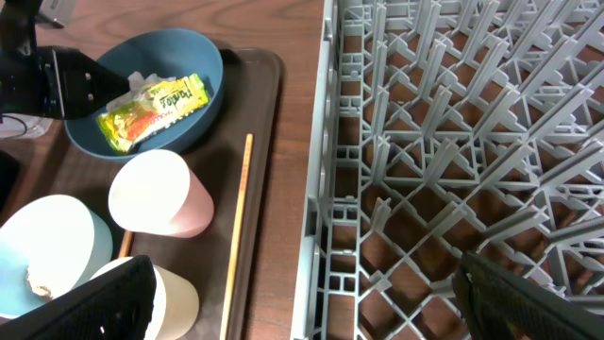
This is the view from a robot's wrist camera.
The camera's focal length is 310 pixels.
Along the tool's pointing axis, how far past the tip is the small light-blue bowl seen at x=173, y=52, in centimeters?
38 cm
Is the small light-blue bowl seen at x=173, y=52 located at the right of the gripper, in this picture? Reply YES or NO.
NO
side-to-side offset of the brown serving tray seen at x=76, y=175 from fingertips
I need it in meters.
0.29 m left
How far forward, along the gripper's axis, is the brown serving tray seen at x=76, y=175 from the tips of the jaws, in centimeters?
28 cm
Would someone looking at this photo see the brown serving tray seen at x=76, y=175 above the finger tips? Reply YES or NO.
YES
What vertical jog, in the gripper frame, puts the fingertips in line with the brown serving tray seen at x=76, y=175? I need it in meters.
0.10 m down
